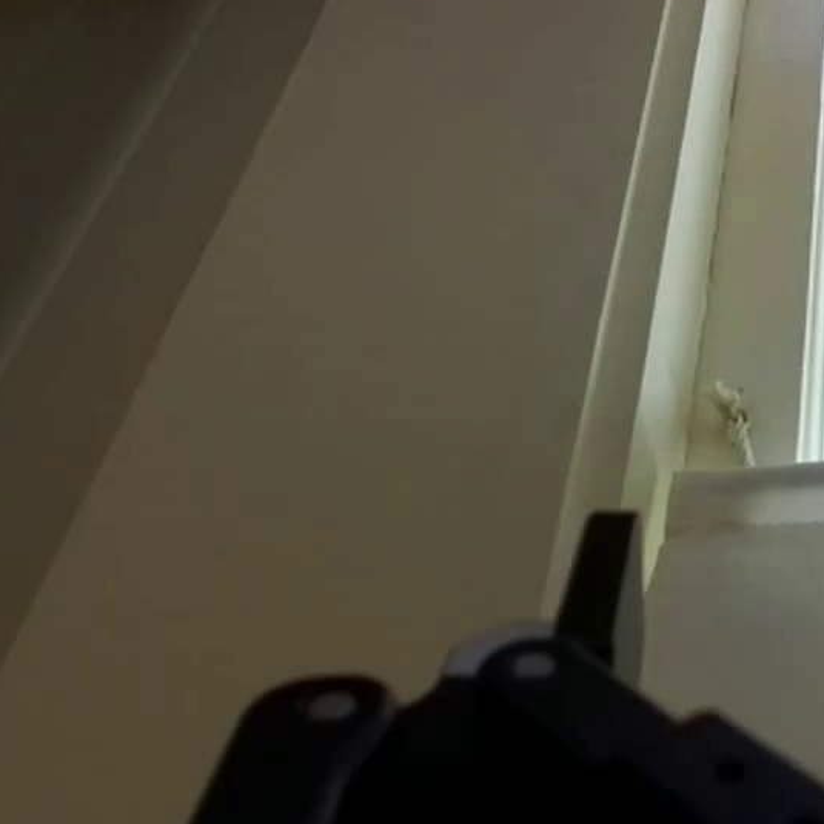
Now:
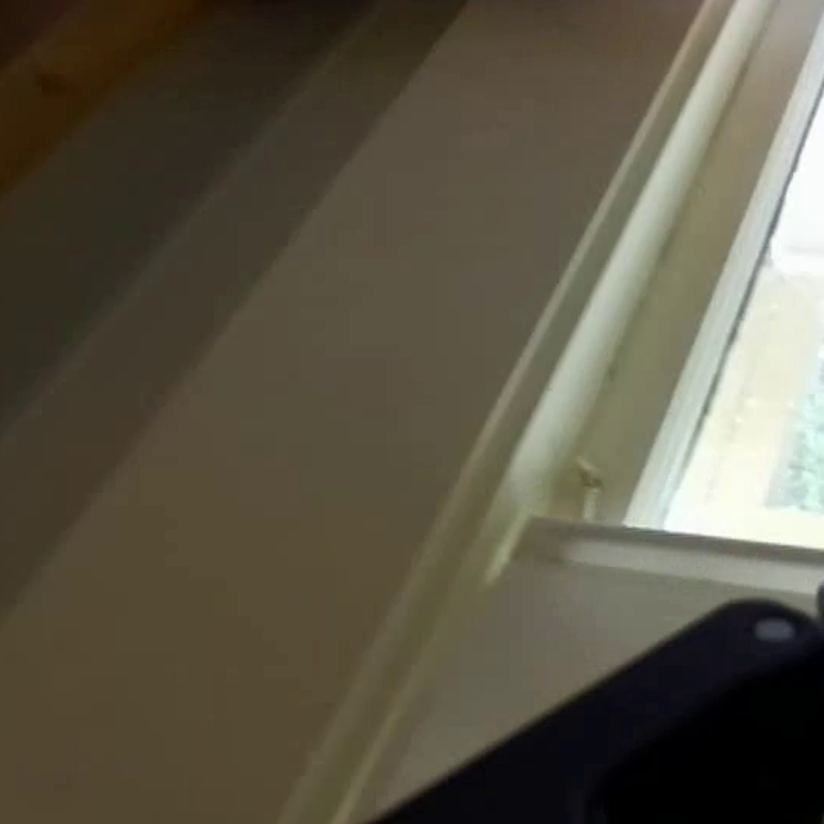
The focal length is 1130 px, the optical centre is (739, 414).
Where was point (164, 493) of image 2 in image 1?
[149, 537]
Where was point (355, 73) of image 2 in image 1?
out of view
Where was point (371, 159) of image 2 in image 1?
[330, 56]
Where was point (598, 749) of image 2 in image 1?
on the gripper
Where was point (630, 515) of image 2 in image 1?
[800, 448]
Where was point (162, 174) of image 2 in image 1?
[56, 133]
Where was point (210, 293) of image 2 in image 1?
[153, 263]
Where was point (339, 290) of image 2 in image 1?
[331, 222]
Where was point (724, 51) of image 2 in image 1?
out of view
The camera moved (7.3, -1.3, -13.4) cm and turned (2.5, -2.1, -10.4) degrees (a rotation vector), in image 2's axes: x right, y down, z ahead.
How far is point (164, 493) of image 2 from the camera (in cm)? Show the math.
In image 1: (149, 537)
Lens distortion: small
Without the rotation = (149, 537) rotated by (-2.5, 2.1, 10.4) degrees = (182, 481)
Parallax in x = 182 − 164 = 18 px
Pixels from centre = 182 − 739 = -557 px
Depth = (focal length × move right − pixels from centre × move ahead) ÷ parallax = (1130 × 7.3 − (-557) × (-13.4)) ÷ 18 = (8249 − 7463.8) ÷ 18 = 785.2 ÷ 18 = 43.6 cm
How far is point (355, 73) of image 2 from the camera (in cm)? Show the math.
In image 1: out of view, so can't triangulate
Estimated depth ≈ 65.7 cm
